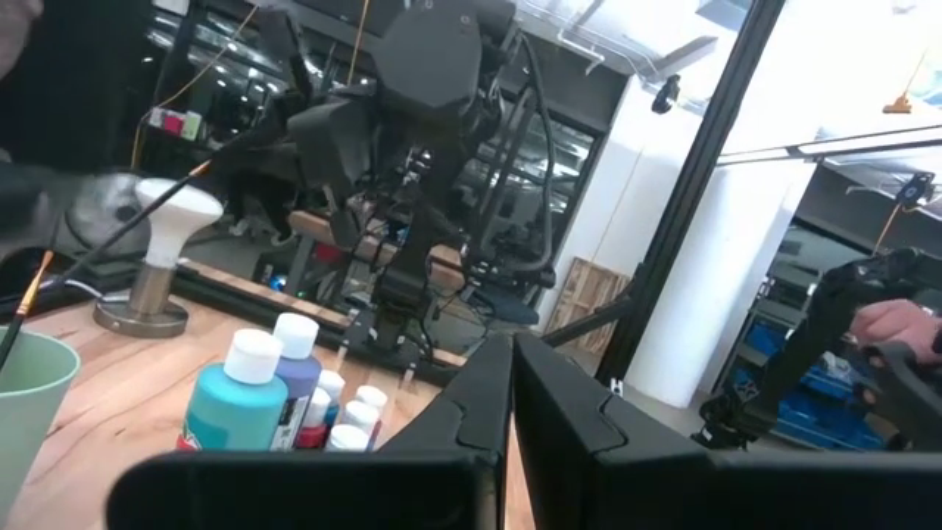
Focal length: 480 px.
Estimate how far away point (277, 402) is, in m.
0.276
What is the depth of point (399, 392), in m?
0.681
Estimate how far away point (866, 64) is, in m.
2.789
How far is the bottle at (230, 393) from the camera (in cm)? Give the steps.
Physical size ≈ 4.8 cm
Edges: (196, 382), (281, 410)
Size in pixels = √((281 − 196)² + (410 − 382)²) = 89 px
Distance from the camera = focal length × physical size ÷ size in pixels = 480 × 4.8 ÷ 89 = 25.9 cm
